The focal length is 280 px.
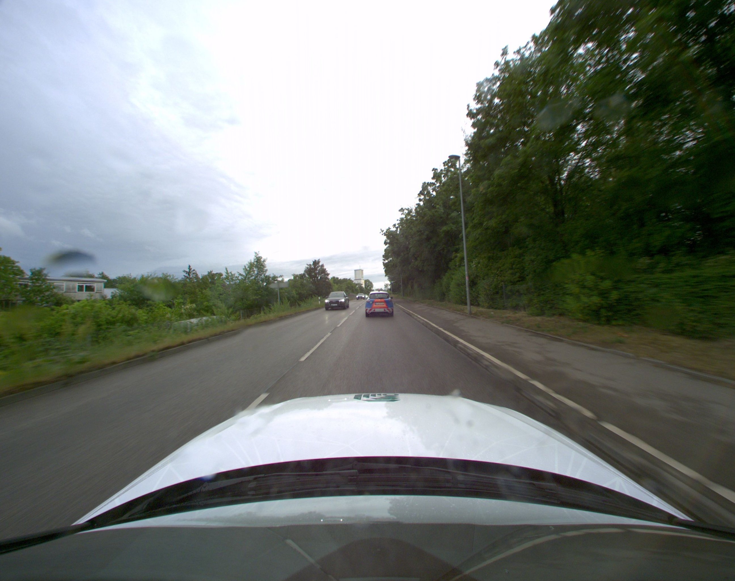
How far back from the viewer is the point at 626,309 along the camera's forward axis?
23.5ft

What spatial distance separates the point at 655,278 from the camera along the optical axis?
6277 mm

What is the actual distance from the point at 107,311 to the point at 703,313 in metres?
31.0

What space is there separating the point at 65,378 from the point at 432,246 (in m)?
23.4

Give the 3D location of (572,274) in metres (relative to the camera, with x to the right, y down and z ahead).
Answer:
(5.80, -0.41, 8.00)

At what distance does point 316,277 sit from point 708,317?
39.7 meters

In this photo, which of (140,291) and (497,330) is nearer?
(497,330)

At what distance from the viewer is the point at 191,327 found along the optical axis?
1183 centimetres

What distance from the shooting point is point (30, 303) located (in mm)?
43100

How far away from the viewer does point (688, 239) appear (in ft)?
24.7

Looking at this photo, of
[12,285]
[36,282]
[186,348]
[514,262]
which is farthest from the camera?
[36,282]

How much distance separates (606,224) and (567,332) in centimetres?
578

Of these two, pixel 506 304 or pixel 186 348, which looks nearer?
pixel 186 348

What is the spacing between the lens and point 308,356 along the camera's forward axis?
6650mm

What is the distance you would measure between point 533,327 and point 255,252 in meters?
29.6

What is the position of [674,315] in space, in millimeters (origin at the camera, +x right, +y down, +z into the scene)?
(6186, 535, 5637)

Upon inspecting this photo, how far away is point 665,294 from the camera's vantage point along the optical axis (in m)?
6.07

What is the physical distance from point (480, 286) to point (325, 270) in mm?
27815

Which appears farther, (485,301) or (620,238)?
(485,301)

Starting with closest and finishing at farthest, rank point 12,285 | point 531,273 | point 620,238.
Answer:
point 620,238
point 531,273
point 12,285

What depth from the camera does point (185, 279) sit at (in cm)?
6621

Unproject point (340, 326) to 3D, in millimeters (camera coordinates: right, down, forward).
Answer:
(-1385, 1622, 11892)

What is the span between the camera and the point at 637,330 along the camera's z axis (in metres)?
6.57
